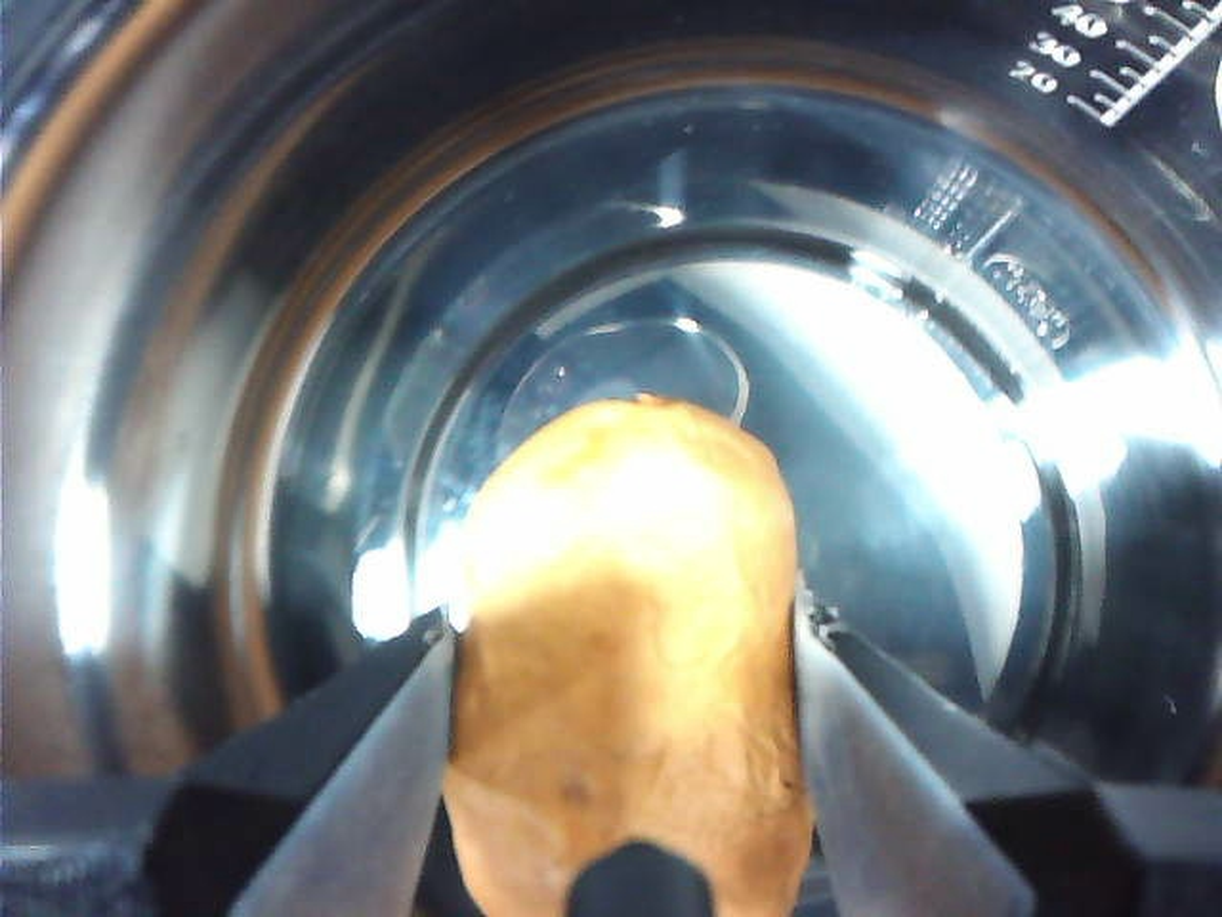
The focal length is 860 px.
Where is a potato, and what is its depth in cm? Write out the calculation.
Location: (625, 686)
Endpoints: (461, 657), (791, 657)
Size in the image = 791 - 461 = 330 px
Physical size ≈ 4.7 cm
Depth = focal length * physical size / size in the image = 860 * 4.7 / 330 = 12.2 cm
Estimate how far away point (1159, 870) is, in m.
0.06
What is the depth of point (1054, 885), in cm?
7.4
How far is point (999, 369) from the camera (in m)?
0.18
